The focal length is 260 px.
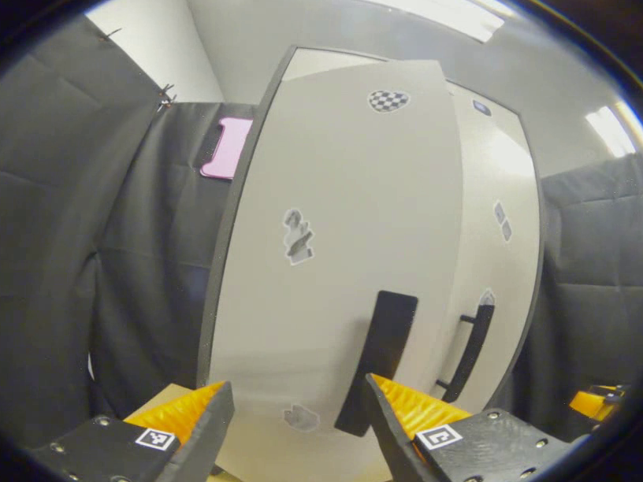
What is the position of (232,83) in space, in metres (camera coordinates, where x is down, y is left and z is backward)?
(-2.119, 0.942, -2.247)

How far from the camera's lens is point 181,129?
925mm

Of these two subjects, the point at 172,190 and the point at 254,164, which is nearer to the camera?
the point at 254,164

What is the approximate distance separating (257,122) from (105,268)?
3.105ft

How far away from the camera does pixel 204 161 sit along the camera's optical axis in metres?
0.922

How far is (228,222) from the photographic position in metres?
0.316

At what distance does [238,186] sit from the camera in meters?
0.321

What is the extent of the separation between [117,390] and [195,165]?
4.125ft

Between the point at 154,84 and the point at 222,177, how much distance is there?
0.763m

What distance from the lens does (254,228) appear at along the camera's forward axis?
303mm

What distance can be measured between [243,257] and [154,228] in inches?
30.48

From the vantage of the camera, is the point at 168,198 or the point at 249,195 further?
the point at 168,198

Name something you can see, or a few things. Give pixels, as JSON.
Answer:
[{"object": "cabinet door", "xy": [353, 269]}]

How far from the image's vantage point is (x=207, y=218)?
0.884 metres

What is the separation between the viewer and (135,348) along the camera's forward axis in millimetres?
742

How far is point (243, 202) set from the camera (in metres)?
0.316

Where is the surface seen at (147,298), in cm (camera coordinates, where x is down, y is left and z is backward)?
(25.0, 67.2, -78.6)
